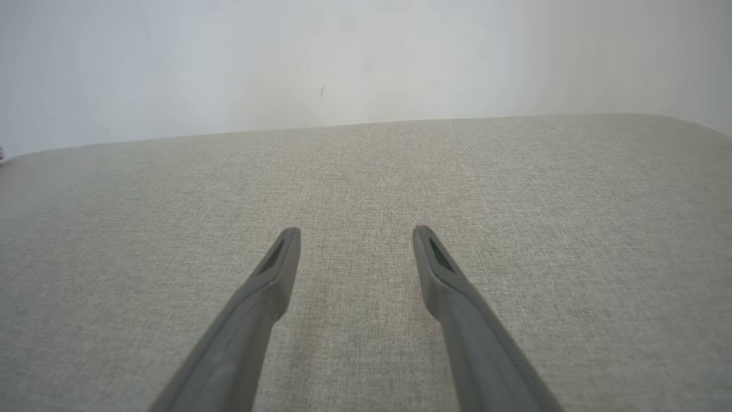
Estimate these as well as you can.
**How far into the scene is the wall at (366, 63), counting from the camera? (Unit: centimeters) Just the number. It may not be in the frame, in which case answer 'absent'.**
44.2

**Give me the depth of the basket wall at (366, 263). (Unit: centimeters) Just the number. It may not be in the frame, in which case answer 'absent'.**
absent

**At what distance from the camera does pixel (492, 66) appear? (Unit: centimeters) Just the number.**
42.8

